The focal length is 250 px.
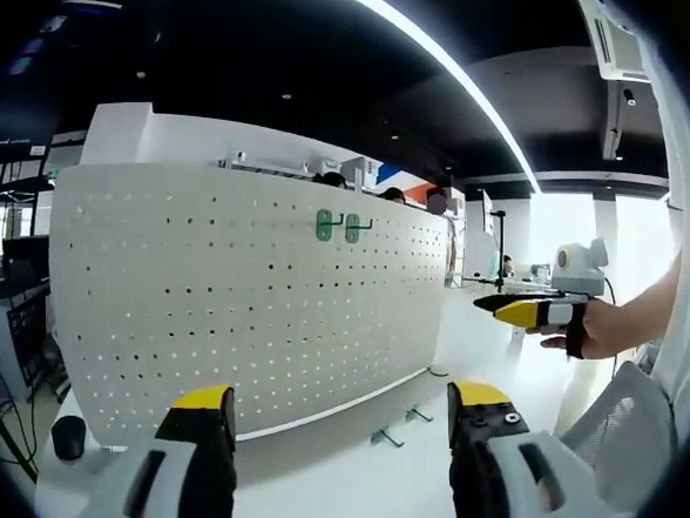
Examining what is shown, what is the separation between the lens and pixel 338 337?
374 millimetres

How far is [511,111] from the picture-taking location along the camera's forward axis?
229.9 cm

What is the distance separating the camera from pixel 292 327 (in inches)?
12.70

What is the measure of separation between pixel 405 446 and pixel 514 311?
0.832ft

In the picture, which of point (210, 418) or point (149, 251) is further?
point (149, 251)

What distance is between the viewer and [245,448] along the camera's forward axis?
25.6cm

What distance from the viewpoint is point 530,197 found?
167.93 inches

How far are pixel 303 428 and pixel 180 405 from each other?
1.089 ft

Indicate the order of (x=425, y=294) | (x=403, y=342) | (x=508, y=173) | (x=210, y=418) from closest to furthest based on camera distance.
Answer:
(x=210, y=418)
(x=403, y=342)
(x=425, y=294)
(x=508, y=173)

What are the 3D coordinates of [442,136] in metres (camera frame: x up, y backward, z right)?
(1.871, -3.252, 1.494)

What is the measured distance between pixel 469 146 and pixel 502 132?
1196 mm

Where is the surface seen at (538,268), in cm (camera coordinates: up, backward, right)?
(-10.1, -304.8, 305.1)

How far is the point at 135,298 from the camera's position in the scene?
0.20 meters

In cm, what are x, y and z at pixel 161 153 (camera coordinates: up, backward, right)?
(116.7, -194.0, -194.4)

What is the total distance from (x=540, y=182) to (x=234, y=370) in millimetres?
5851

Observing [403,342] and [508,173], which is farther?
[508,173]

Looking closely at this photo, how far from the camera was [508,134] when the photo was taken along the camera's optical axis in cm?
227.2

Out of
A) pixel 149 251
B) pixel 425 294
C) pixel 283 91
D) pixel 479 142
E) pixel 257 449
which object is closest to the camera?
pixel 149 251

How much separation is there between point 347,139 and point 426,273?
323.2 centimetres

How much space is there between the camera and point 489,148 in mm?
3365

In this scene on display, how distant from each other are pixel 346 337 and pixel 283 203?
0.23 metres

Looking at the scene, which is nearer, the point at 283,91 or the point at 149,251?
the point at 149,251

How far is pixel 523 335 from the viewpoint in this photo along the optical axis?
0.68 meters
